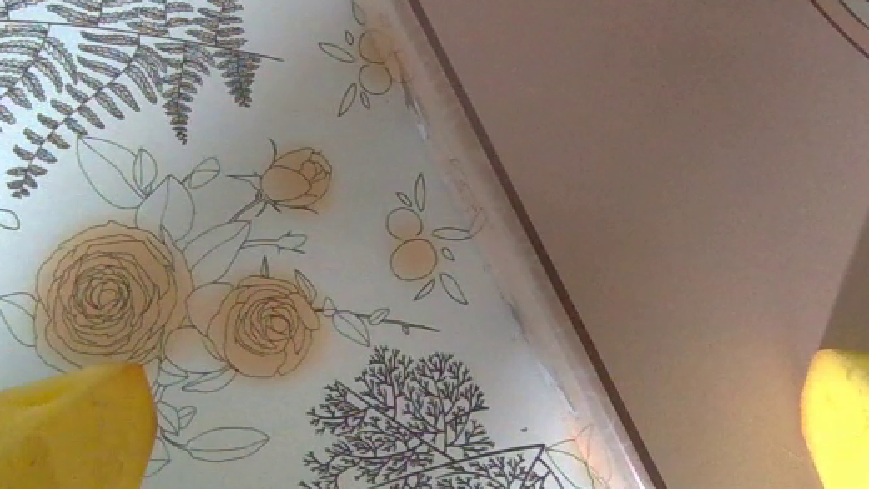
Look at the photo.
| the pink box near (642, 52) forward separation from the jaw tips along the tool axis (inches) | 1.1 |
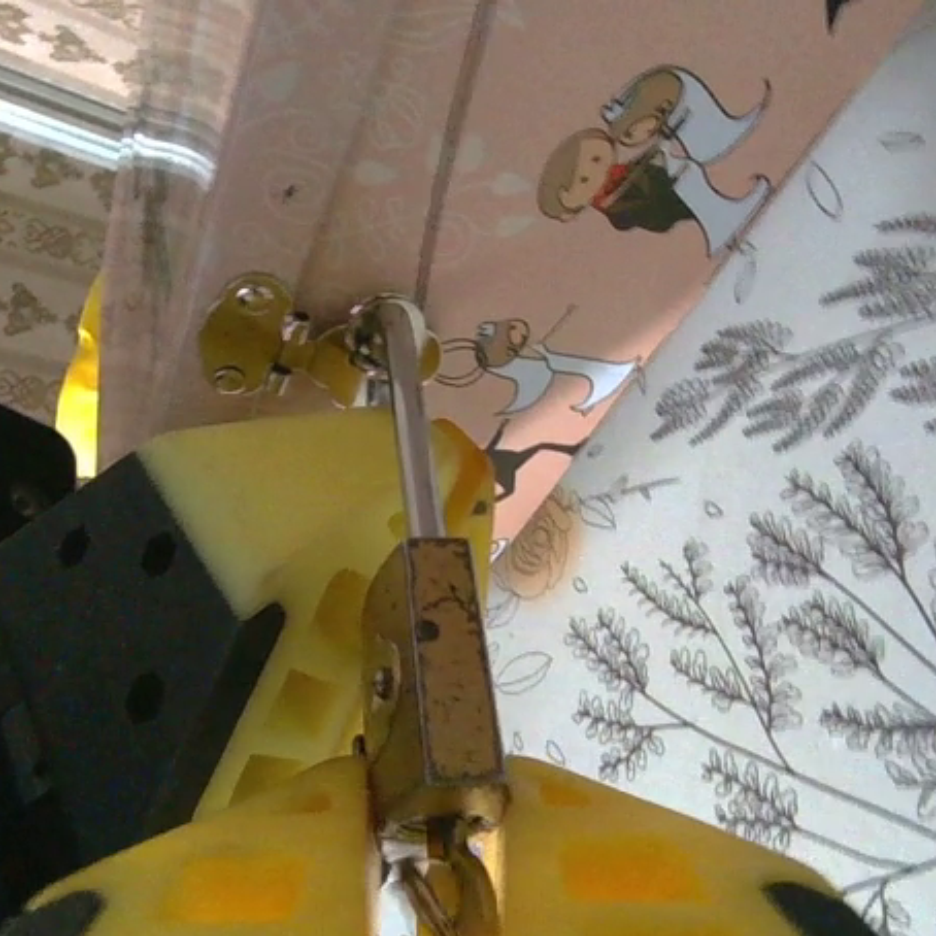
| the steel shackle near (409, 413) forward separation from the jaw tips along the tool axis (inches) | 1.2 |
